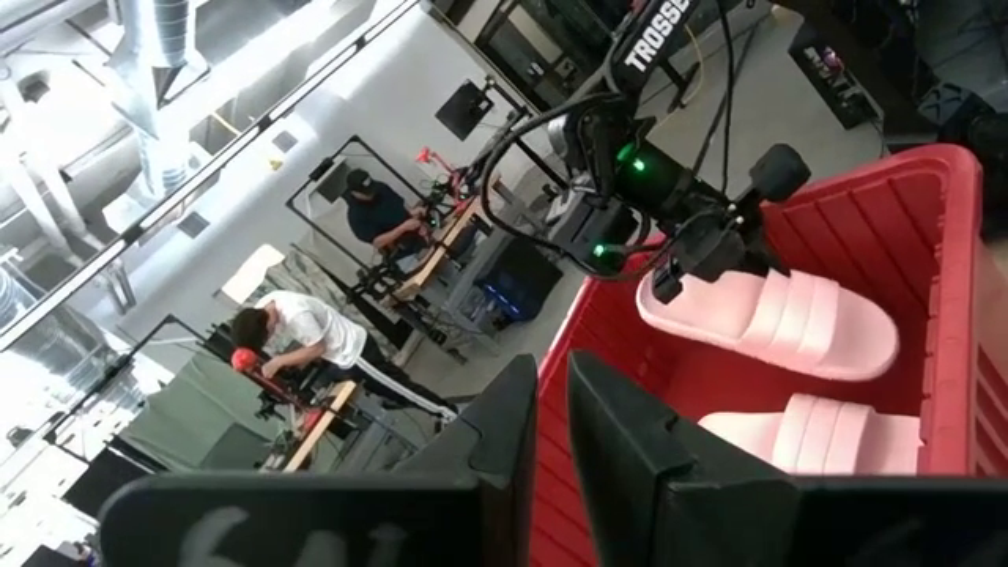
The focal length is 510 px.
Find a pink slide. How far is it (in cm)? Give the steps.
Pixel: (793, 322)
Endpoints: (758, 358), (779, 273)
Span in pixels = √((779 − 758)² + (358 − 273)²) = 88 px
Actual span ≈ 8.7 cm
Depth = focal length × actual span / span in pixels = 510 × 8.7 / 88 = 50.4 cm
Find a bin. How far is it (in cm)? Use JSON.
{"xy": [876, 229], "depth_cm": 50.3}
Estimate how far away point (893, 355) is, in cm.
45.7
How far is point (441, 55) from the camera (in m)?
5.075
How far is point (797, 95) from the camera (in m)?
2.979
